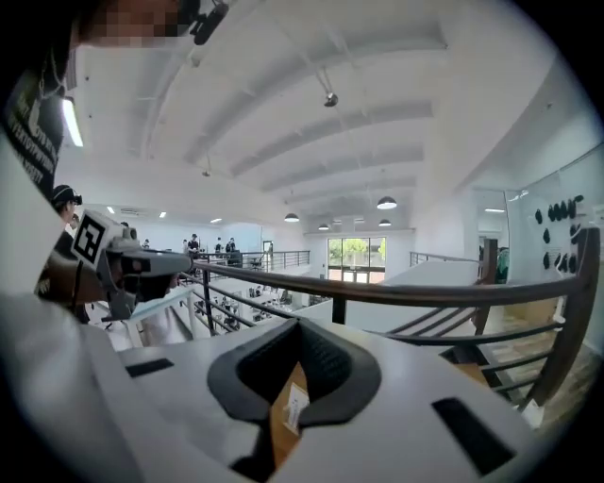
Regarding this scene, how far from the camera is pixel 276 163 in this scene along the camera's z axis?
3888 millimetres

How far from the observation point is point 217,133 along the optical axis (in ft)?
7.491

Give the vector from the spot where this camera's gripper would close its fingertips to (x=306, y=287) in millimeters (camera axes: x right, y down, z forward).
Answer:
(25, 145, 557)

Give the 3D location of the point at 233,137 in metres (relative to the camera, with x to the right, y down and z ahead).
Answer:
(-1.588, -2.508, 2.638)

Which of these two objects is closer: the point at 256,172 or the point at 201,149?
the point at 201,149

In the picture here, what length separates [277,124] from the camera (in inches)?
96.39

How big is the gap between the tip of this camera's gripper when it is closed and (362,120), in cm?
355.1

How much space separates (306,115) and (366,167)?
2.235 metres

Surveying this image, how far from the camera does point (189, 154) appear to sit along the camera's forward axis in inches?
106.49

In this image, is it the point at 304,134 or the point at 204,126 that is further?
the point at 304,134

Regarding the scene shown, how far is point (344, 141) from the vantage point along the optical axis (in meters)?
2.903

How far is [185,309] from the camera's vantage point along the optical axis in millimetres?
1886

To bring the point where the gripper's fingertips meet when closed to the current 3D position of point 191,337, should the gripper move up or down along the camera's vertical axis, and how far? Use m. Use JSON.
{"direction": "down", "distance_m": 1.139}

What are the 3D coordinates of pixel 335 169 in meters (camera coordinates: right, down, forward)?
(1.011, -2.338, 3.997)

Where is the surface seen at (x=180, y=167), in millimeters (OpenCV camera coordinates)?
(-3402, -2193, 2970)

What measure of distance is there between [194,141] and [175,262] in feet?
12.950

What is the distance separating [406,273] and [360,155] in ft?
10.989

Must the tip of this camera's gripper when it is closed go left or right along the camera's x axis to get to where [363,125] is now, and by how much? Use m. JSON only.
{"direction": "right", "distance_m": 1.246}

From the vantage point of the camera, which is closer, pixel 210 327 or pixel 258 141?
pixel 210 327

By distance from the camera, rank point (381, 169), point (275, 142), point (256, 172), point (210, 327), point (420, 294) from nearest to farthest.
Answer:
point (420, 294) → point (210, 327) → point (275, 142) → point (381, 169) → point (256, 172)

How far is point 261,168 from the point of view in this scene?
4.066m

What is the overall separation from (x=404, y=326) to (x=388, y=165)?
405.9 cm

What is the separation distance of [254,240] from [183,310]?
439.3 cm

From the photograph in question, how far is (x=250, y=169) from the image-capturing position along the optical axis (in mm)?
3777

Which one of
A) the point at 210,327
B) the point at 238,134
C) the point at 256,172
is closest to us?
the point at 210,327

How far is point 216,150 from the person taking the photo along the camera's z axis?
2.975 meters

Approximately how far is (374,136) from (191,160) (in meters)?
4.710
